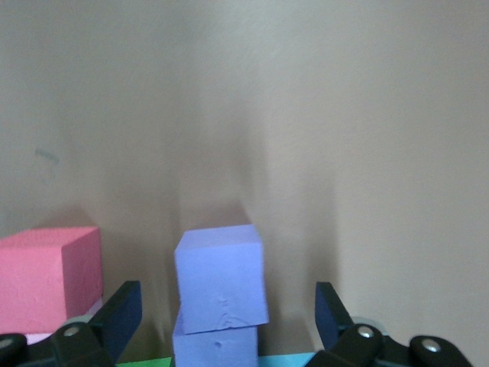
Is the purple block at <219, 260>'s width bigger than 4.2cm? yes
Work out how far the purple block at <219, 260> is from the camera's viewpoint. roughly 19.8cm
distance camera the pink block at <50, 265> roughly 19.4cm
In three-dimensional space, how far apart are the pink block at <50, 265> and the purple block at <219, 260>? roughly 11.2cm
